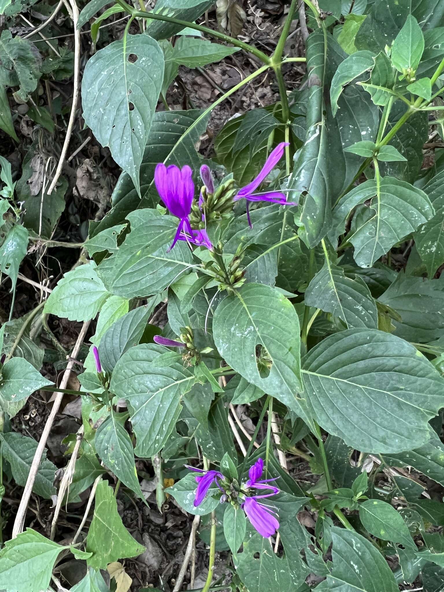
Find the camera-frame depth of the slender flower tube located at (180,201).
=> 19.2 cm
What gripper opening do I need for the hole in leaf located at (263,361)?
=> 0.7 cm
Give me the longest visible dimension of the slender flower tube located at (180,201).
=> 3.3 cm
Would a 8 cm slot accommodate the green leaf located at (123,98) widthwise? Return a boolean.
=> True
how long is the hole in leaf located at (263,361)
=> 1.6 cm
